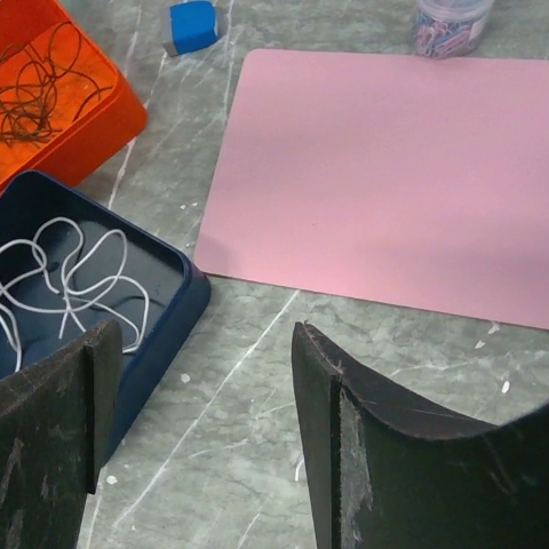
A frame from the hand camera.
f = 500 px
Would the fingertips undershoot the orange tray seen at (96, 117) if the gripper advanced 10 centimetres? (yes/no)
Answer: Yes.
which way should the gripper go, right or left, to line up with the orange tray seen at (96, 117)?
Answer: left
